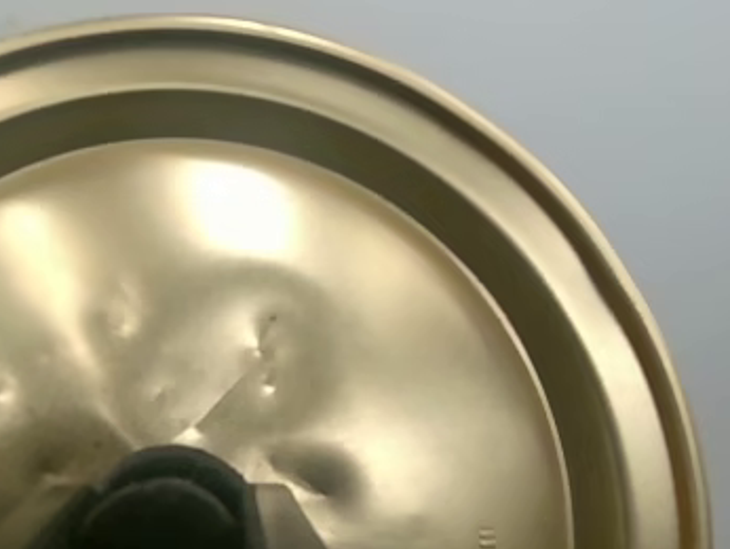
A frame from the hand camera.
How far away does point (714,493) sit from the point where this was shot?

Approximately 50.1 cm.

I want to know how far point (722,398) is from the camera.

Approximately 50.0 cm.

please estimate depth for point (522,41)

Approximately 44.4 cm.

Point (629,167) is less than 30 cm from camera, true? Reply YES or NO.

NO.

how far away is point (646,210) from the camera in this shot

Approximately 47.5 cm.

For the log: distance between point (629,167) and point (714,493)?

Approximately 19.8 cm.

